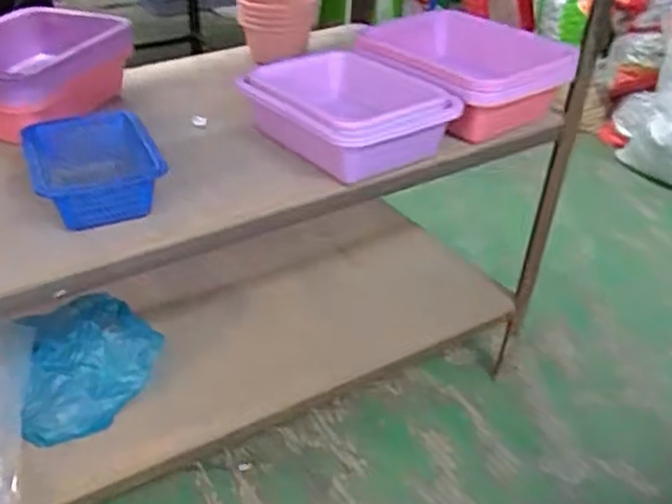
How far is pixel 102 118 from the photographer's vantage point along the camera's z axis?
905 mm

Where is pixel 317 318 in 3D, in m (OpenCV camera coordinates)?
(-0.035, 0.121, 1.279)

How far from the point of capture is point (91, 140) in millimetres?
904

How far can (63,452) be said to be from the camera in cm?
102.8

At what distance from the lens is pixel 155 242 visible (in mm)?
846

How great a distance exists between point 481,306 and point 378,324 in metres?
0.198

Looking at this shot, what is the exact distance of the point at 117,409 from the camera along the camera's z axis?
1070mm

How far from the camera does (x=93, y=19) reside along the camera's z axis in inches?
45.76

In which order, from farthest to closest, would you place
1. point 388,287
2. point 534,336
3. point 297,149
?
point 534,336
point 388,287
point 297,149

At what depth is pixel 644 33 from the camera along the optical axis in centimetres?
230.0

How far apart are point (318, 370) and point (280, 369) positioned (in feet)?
0.215

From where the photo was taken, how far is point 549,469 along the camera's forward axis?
132.1 centimetres

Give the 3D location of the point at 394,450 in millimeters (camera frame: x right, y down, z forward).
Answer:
(111, 379, 1345)

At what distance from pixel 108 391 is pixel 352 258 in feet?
1.892

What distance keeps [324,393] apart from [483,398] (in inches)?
17.14

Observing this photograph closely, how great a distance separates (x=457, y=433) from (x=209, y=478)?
0.487 metres

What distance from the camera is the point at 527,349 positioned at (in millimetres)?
1565

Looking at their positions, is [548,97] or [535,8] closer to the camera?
[548,97]

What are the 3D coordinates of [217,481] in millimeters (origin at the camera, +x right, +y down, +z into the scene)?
(-217, 420, 1264)

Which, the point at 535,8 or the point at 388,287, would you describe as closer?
the point at 388,287

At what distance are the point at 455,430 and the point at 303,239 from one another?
562 millimetres

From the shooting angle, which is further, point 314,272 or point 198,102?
point 314,272

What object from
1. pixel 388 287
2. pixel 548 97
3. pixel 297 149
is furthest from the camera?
pixel 388 287
